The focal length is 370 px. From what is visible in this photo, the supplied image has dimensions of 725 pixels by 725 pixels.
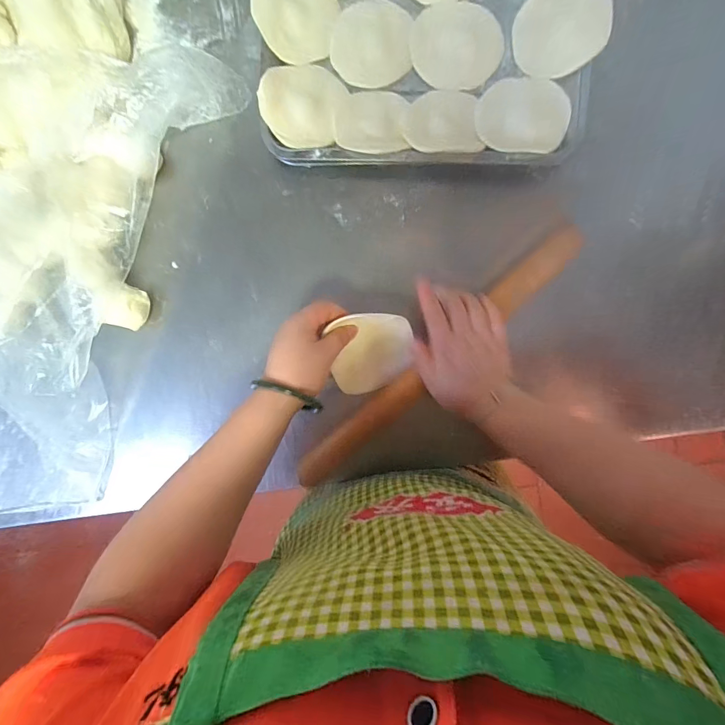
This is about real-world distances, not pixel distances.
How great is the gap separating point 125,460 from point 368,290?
0.362m

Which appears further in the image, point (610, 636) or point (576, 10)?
point (576, 10)

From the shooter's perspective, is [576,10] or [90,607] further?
[576,10]

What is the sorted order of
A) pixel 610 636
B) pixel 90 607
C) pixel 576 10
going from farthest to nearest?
pixel 576 10, pixel 90 607, pixel 610 636

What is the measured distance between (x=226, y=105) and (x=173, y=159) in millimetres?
88

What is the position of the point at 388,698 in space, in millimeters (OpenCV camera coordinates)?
(10, 124, 136)

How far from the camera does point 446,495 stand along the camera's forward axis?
1.020 feet

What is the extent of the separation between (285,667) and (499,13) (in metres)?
0.584

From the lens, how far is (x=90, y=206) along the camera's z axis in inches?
15.37

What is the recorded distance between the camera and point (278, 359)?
330mm

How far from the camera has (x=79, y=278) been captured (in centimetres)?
39.1

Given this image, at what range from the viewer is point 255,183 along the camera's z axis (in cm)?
43.0

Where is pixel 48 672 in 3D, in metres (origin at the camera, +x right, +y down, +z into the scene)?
(-0.180, 0.177, 0.211)

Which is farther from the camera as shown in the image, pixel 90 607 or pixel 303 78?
pixel 303 78

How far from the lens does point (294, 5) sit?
15.75 inches

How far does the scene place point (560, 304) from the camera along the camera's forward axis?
395 mm

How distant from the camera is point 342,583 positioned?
0.610ft

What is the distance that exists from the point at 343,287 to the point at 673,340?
37.2 centimetres

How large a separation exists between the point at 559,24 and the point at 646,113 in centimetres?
13.4

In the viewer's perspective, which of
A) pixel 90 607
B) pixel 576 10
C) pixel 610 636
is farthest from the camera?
pixel 576 10

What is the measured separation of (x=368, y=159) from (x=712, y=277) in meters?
0.396

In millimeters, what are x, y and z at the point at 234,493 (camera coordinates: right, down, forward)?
(-102, 104, 292)

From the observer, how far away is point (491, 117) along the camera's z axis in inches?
15.41
